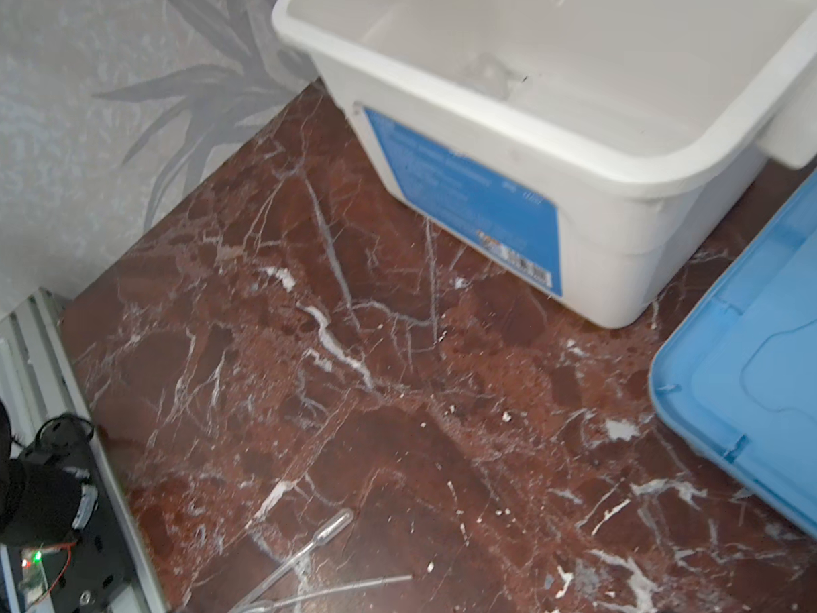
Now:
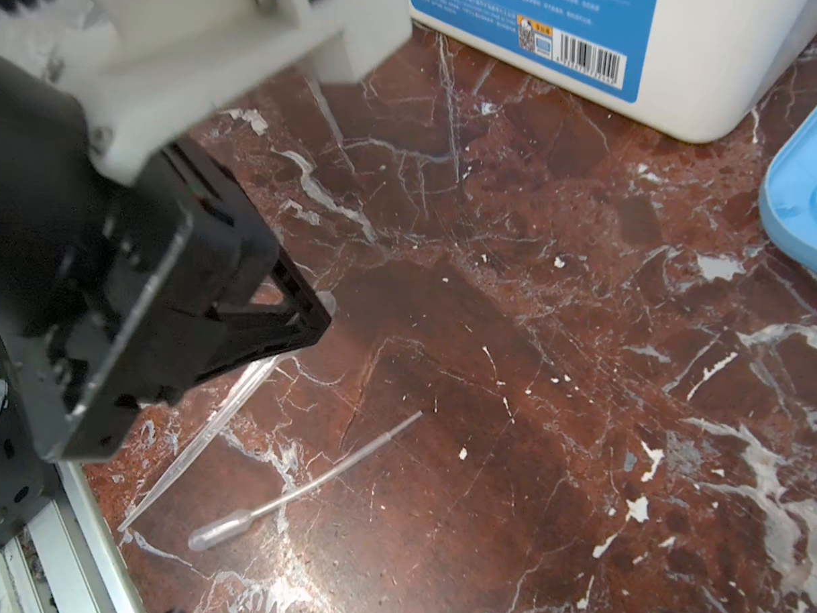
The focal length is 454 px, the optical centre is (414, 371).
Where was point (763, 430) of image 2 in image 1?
[644, 562]
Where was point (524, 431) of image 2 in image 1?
[475, 552]
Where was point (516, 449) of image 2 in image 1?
[468, 566]
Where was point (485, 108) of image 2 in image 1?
[458, 282]
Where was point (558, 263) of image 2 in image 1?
[506, 417]
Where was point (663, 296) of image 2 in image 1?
[579, 450]
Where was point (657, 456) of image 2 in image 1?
[568, 578]
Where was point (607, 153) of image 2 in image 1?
[545, 329]
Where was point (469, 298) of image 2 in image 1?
[439, 441]
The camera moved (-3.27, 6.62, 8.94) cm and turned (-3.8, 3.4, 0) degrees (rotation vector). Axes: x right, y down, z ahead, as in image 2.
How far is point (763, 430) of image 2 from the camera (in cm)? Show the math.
Match in image 1: (644, 562)
Lens distortion: small, but non-square pixels can throw off triangulation
Estimated depth ≈ 20.4 cm
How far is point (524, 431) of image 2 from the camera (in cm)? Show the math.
Match in image 1: (475, 552)
Lens distortion: small, but non-square pixels can throw off triangulation
Estimated depth ≈ 22.9 cm
